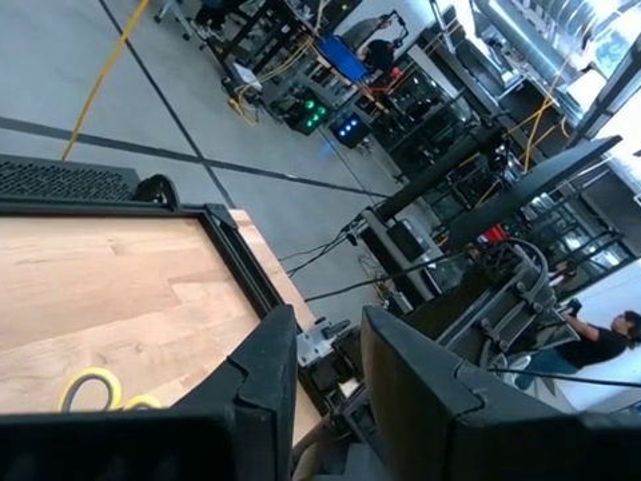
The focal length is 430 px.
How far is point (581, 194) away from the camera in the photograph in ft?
14.827

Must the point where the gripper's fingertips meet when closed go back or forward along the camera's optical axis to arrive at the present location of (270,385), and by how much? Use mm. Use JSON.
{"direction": "back", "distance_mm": 45}

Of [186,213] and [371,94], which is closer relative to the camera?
[186,213]

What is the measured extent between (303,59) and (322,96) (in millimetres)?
451

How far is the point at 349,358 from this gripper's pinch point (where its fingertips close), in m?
0.620

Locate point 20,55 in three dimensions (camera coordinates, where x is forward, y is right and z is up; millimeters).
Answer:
(2122, -1553, 960)

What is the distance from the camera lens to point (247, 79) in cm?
427.3

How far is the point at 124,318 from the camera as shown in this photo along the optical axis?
0.522 meters

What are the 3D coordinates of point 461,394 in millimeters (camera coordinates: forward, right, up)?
(64, 20, -23)

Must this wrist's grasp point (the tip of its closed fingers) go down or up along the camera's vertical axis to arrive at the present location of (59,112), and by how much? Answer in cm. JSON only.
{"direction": "up", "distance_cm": 66.2}

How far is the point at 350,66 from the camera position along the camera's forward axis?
4.439 m

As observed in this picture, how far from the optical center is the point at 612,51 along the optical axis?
3854 millimetres

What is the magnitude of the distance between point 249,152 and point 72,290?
3.297 metres

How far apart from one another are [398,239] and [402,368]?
45.08 inches

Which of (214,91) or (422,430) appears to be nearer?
(422,430)

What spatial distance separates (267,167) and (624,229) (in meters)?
3.566

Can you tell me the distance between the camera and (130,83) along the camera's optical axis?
285.0 cm

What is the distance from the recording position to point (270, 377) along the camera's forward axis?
68 millimetres

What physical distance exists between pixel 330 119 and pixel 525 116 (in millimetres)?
2108

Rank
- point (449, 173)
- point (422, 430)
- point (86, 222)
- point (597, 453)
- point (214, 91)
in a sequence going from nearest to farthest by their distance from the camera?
point (597, 453), point (422, 430), point (86, 222), point (449, 173), point (214, 91)

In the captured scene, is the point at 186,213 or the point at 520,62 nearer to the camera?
the point at 186,213

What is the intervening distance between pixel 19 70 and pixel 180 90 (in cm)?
144.5

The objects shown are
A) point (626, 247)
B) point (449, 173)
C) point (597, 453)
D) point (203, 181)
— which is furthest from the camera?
point (626, 247)

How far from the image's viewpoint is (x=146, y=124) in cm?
266.9

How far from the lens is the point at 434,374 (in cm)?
7.0

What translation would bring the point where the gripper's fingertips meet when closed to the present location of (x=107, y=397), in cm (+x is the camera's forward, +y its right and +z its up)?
(33.2, -23.0, -14.7)

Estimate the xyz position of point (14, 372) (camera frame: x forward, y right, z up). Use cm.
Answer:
(38.3, -28.8, -12.4)
